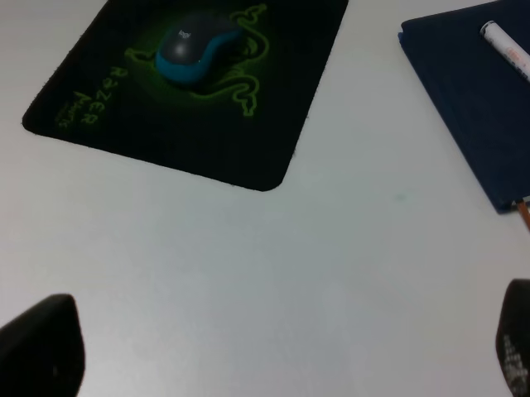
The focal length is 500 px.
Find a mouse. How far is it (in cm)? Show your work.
Position in the image: (190, 45)
Edge pixels: (164, 76), (222, 15)
Size in the image = √((222 − 164)² + (76 − 15)²) = 84 px
Physical size ≈ 8.2 cm
Depth = focal length × physical size / size in the image = 500 × 8.2 / 84 = 48.8 cm
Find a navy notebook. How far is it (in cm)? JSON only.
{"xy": [479, 94], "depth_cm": 43.6}
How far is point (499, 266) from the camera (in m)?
0.37
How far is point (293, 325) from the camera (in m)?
0.35
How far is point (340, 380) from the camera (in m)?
0.33
